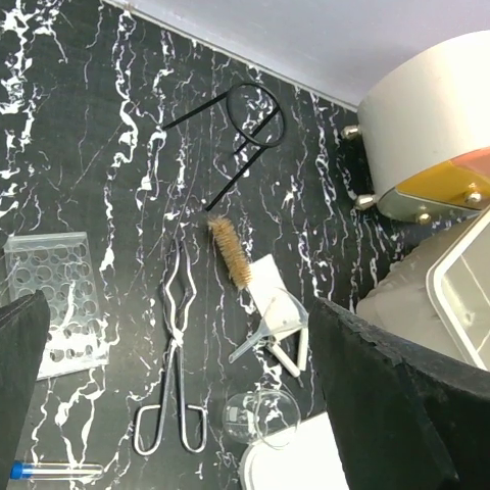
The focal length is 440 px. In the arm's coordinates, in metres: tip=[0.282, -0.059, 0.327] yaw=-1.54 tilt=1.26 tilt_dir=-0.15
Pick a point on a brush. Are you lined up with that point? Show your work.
Brush: pixel (221, 227)
Going straight down, the gripper lands at: (17, 367)
Offset right in the image ≈ 0.213 m
Offset up in the image ≈ 0.174 m
Image right, in the arm's axes = (cos(yaw), sin(yaw)) = (cos(-1.54), sin(-1.54)) = (0.031, -1.000)
Image up, in the arm's axes = (-sin(yaw), cos(yaw)) = (1.000, 0.031)
Move = offset right × image right + offset up × image up = 0.213 × (0.031, -1.000) + 0.174 × (1.000, 0.031) = (0.181, -0.208) m
Target = tip + move = (0.282, -0.059) + (0.181, -0.208) = (0.463, -0.267) m
Distance to move = √(0.181² + (-0.208)²) = 0.276 m
Lined up (within 0.02 m)? 0.276 ≥ 0.02, so no
